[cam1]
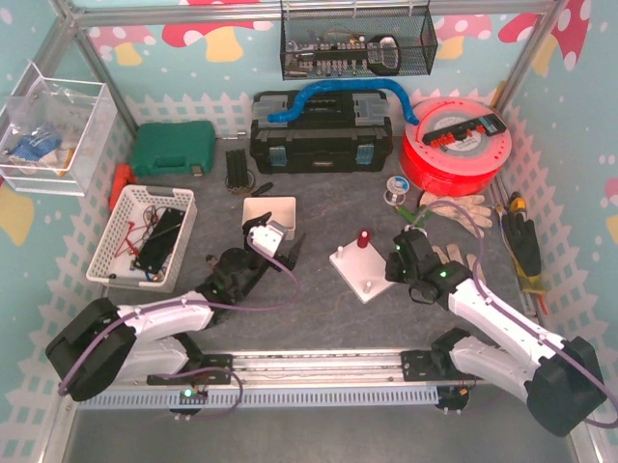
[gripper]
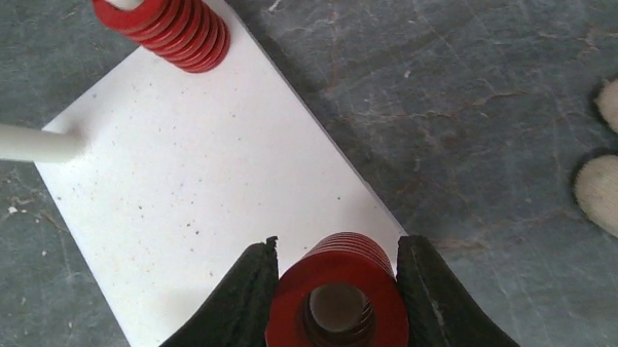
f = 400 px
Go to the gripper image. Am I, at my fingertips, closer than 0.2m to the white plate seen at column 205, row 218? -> Yes
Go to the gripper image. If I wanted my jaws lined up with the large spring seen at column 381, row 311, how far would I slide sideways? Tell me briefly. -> Just about 0.010m right.
